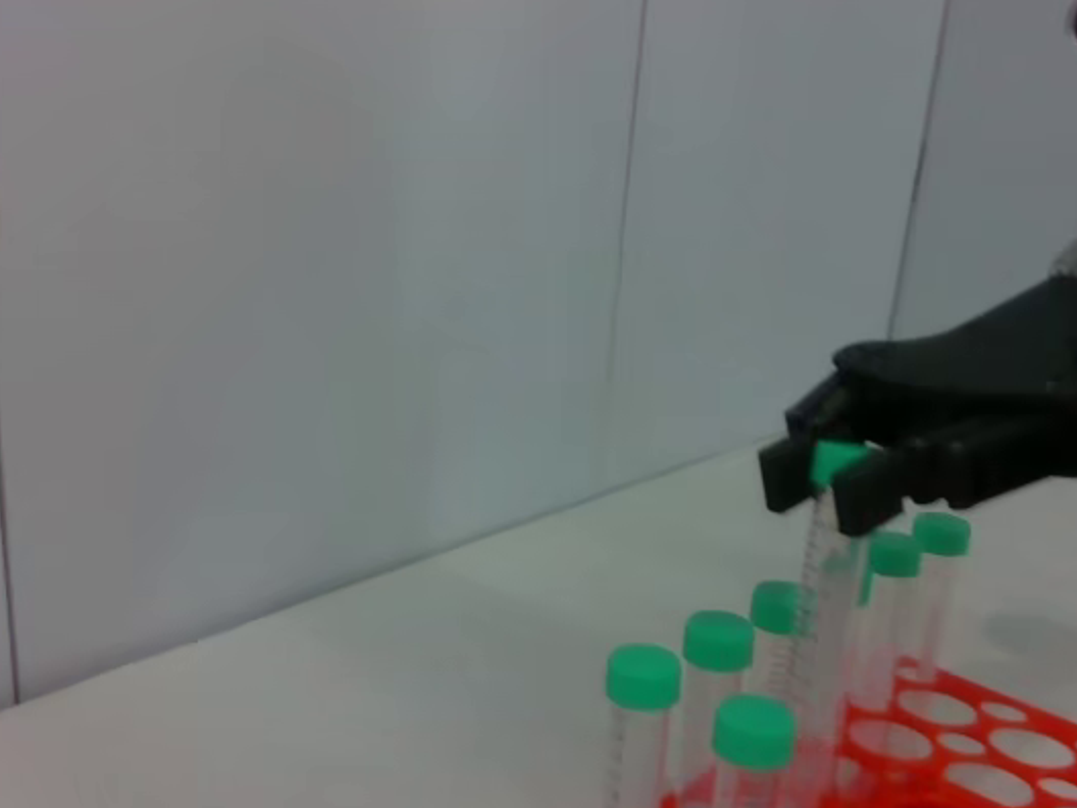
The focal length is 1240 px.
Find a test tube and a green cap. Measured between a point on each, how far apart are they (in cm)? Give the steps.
Test tube: pixel (643, 678), depth ~ 34.5 cm
Green cap: pixel (753, 725), depth ~ 32.4 cm
Offset in the image plane ~ 2.8 cm
Depth offset = 34.5 - 32.4 = 2.1 cm
Distance = sqrt(offset in the image plane**2 + depth offset**2) = sqrt(2.8**2 + 2.1**2) = 3.5 cm
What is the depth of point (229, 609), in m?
0.61
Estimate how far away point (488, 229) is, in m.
0.67
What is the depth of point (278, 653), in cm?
58.2
